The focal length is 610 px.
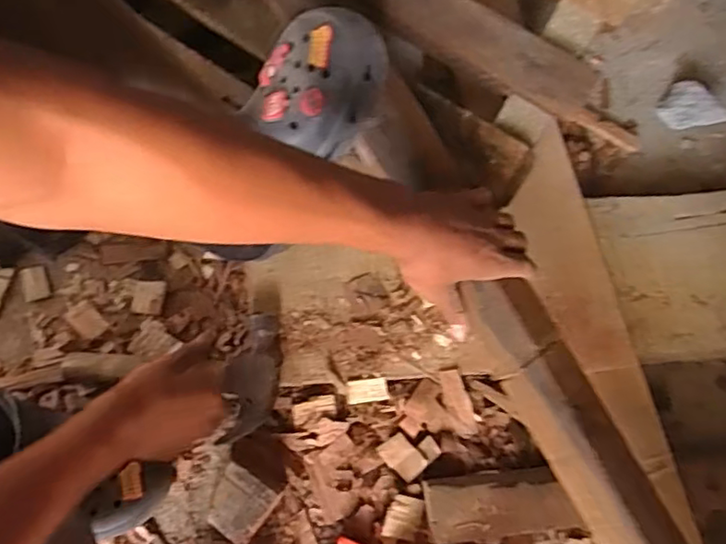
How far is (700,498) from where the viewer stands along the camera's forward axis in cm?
59.5

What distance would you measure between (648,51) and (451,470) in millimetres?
584

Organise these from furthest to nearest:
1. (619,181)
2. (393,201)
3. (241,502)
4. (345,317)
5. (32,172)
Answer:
1. (619,181)
2. (345,317)
3. (241,502)
4. (393,201)
5. (32,172)

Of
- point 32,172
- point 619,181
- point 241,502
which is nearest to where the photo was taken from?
point 32,172

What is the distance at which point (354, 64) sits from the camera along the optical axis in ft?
1.553

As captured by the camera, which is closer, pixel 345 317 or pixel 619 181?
pixel 345 317

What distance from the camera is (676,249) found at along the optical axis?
26.22 inches

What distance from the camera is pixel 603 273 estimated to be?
65.5 cm

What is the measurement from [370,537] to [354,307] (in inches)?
8.84

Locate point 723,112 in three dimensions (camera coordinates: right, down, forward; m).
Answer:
(0.429, -0.191, 0.716)

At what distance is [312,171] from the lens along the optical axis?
370 millimetres

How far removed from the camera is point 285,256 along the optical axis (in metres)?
0.647

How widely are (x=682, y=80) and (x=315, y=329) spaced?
1.801 ft

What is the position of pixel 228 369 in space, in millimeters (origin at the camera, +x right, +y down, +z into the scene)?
(-130, 94, 594)

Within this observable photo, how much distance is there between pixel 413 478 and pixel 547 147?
1.277 feet

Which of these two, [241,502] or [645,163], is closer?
[241,502]

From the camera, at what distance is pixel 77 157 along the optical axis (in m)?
0.259

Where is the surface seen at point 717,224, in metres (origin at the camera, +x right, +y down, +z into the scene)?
(0.397, -0.053, 0.677)

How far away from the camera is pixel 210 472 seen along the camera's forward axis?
0.619 meters

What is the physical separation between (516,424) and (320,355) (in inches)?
8.37

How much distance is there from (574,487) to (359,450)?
21.0cm

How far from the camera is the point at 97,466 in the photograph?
439 millimetres

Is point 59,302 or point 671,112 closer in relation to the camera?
point 59,302
